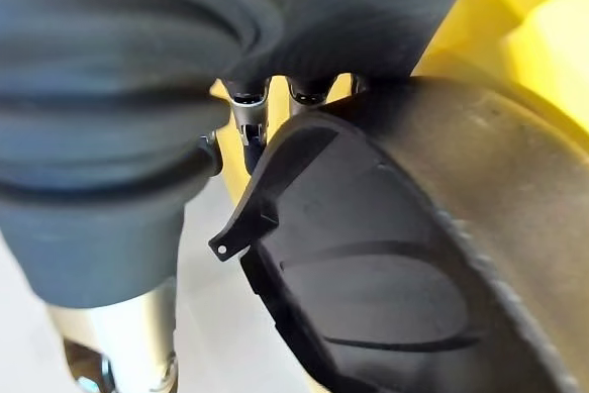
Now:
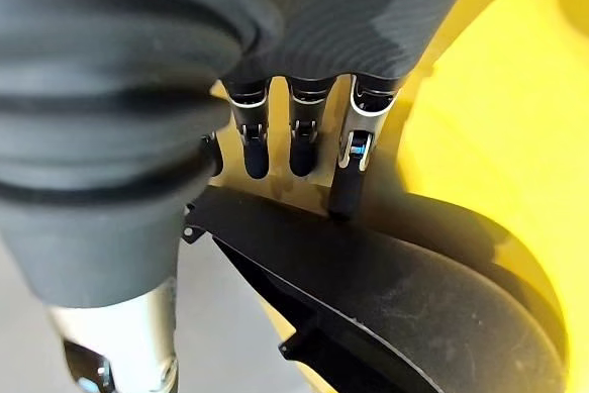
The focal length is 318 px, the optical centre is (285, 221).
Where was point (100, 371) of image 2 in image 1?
on the gripper
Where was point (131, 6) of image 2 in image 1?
on the gripper
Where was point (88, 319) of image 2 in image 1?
on the gripper
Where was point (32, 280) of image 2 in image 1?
on the gripper
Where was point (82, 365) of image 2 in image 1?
on the gripper
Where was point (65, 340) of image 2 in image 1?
on the gripper
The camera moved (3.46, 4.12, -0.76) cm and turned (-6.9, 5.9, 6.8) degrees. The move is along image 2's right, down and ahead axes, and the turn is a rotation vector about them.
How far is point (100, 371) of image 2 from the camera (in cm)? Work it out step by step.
Match in image 1: it moves with the camera, so can't triangulate
Estimated depth ≈ 8.2 cm
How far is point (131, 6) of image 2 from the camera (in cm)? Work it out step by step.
Match in image 1: it moves with the camera, so can't triangulate
Estimated depth ≈ 3.9 cm
